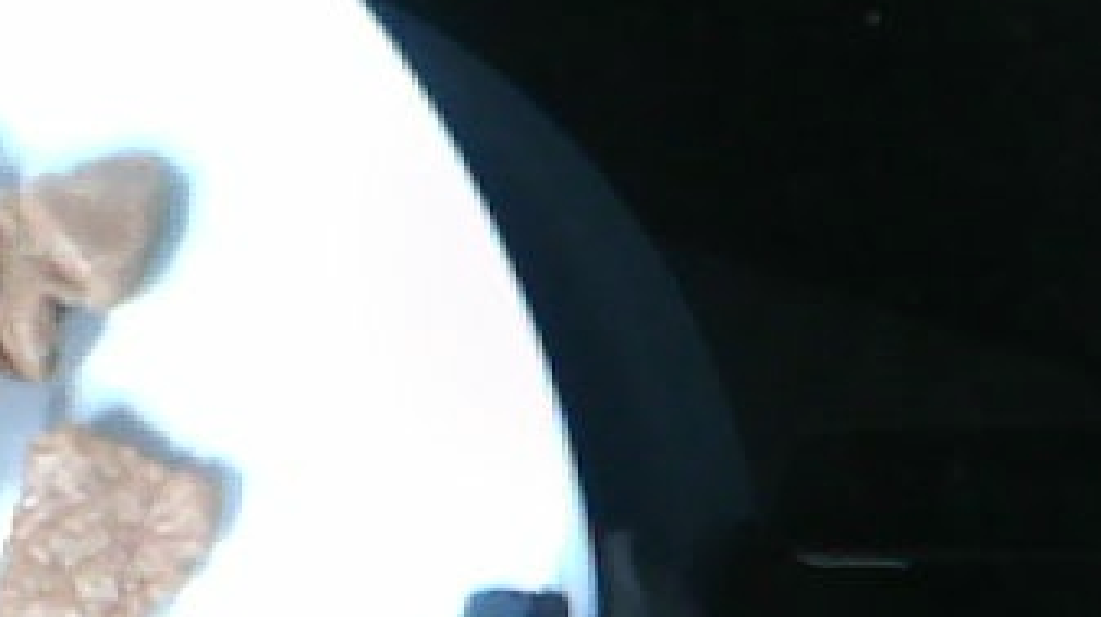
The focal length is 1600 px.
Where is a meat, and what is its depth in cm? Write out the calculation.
Pixel: (115, 523)
Edges: (12, 543), (165, 600)
Size in the image = √((165 - 12)² + (600 - 543)²) = 163 px
True size ≈ 1.6 cm
Depth = focal length · true size / size in the image = 1600 · 1.6 / 163 = 15.7 cm
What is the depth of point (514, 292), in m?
0.127
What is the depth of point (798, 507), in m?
0.155
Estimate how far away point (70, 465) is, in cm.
15.2
